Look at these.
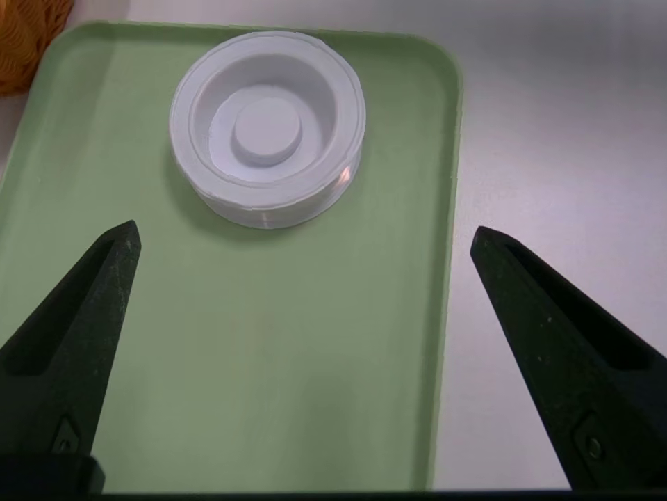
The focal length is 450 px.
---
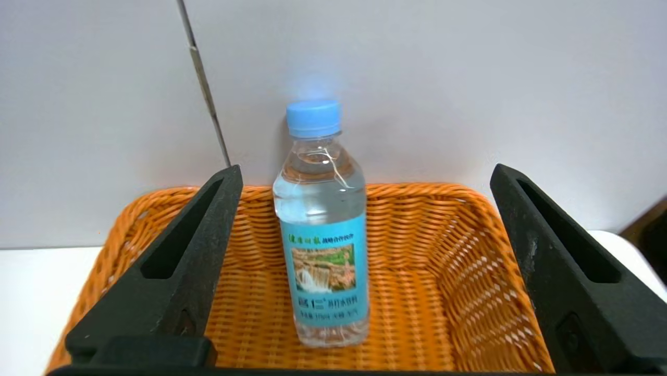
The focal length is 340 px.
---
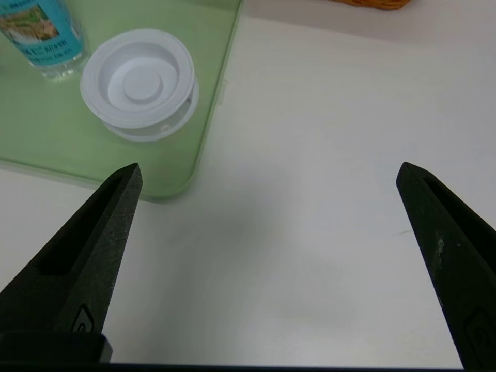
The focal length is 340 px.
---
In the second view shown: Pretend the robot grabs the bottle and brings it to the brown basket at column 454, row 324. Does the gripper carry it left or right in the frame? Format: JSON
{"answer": "right"}

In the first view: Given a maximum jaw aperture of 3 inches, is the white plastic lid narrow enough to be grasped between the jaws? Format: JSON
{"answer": false}

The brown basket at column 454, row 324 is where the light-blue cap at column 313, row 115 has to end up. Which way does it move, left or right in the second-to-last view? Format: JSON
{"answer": "right"}

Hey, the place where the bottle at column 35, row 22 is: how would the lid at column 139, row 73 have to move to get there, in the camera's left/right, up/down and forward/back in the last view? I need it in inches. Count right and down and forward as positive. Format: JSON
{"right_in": -2.9, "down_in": -1.1, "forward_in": -1.8}

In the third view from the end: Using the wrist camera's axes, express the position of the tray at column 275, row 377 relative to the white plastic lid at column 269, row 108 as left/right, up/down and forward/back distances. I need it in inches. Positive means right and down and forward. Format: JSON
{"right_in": 0.1, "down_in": 5.8, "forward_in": -0.7}

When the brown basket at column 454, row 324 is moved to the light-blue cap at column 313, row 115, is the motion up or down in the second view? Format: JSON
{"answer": "up"}

